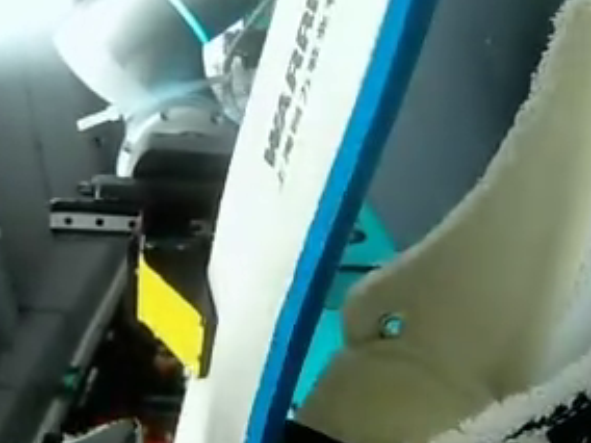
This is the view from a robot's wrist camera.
Distance of point (30, 348) relative to the insole at (319, 134)?
a) 5.84 m
b) 3.57 m
c) 1.34 m
d) 2.19 m
Answer: b
Tell me the distance from the camera to the insole at (319, 134).
a) 0.11 m
b) 0.03 m
c) 0.06 m
d) 0.20 m
Answer: c
What distance separates point (465, 42) from the camera?
a) 0.15 m
b) 0.26 m
c) 0.45 m
d) 0.08 m
Answer: b
Under 8.2 m from the camera, point (127, 352)?
a) No
b) Yes
Answer: b
quick q: point (159, 258) under 0.08 m from the cam?
a) No
b) Yes
Answer: a
Using depth, how far is point (159, 258) from point (59, 125)?
a) 18.10 m
b) 2.16 m
c) 8.91 m
d) 4.38 m
Answer: d
What's the depth of point (227, 261) in this frame?
a) 0.10 m
b) 0.22 m
c) 0.05 m
d) 0.02 m
Answer: a
